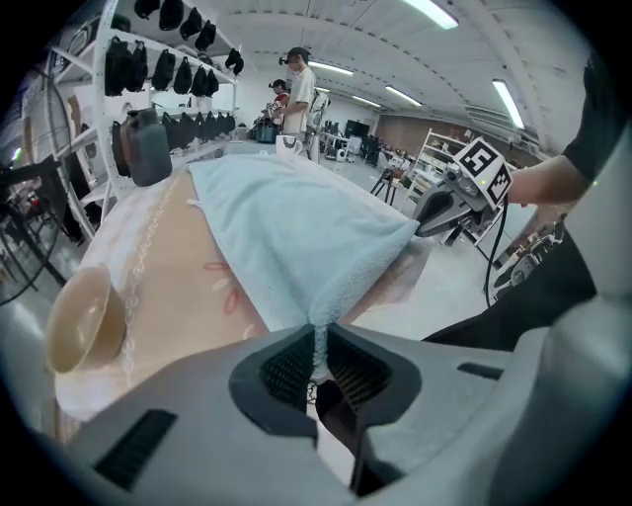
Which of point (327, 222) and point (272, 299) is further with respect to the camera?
point (327, 222)

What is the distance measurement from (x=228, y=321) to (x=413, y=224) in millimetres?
293

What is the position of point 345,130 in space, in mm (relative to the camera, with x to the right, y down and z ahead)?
(1071, -4663, 4828)

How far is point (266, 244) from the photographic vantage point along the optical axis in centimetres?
18.0

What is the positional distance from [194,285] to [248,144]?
1775 millimetres

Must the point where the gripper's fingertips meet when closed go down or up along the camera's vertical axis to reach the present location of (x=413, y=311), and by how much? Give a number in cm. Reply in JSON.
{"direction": "down", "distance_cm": 50.4}

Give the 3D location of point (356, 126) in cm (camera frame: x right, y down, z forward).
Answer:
(153.0, -485.3, 469.2)

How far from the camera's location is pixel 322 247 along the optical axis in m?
0.19

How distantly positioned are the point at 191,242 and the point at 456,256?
3.04 metres

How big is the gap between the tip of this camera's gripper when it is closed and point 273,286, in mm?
64

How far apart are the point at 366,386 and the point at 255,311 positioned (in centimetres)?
11.5

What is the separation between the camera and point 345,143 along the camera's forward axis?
4565mm

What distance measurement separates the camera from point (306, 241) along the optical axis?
0.20m

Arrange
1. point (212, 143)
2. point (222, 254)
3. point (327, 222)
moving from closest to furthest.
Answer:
point (222, 254), point (327, 222), point (212, 143)

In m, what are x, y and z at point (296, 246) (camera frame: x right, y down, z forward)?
(-0.026, -0.006, 0.187)

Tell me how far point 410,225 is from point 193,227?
0.36 meters

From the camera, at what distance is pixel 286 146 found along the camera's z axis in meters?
0.48

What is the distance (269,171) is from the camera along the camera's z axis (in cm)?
36.1

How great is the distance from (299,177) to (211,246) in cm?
28.0

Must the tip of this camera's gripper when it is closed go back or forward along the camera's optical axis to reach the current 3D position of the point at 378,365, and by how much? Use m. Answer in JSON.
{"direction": "back", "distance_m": 0.054}

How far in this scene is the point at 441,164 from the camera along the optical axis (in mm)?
2984

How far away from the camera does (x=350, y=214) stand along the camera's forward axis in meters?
0.27

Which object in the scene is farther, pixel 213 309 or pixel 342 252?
pixel 342 252

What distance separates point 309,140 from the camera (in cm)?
147.2

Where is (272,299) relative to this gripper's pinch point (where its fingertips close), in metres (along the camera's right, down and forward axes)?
(-0.051, -0.007, 0.024)

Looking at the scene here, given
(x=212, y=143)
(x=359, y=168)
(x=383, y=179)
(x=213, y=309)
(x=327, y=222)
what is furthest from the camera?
(x=359, y=168)

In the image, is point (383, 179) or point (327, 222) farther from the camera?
point (383, 179)
